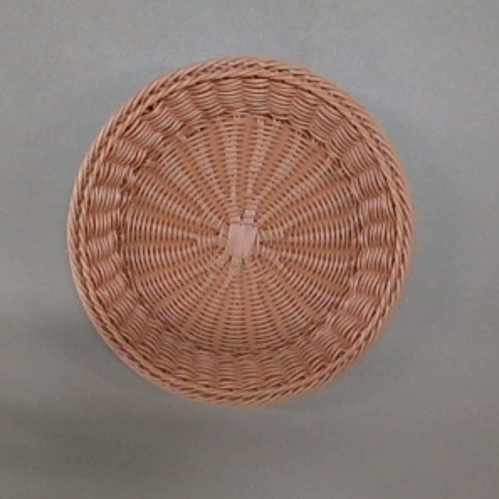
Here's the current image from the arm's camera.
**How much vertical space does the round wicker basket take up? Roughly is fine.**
2 inches

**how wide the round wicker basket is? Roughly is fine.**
11 inches

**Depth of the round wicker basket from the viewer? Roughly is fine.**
23 inches

